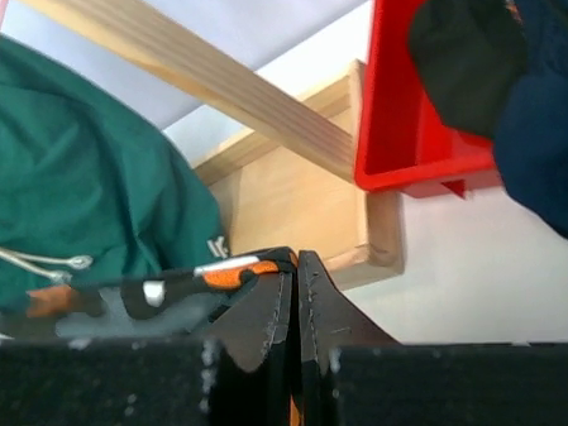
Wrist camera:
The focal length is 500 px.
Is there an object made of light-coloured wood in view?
Yes
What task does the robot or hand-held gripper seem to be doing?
Handling fabric items
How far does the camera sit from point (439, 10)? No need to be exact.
The camera is 47 cm from point (439, 10).
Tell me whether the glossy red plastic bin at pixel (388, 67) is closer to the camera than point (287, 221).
Yes.
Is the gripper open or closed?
Closed
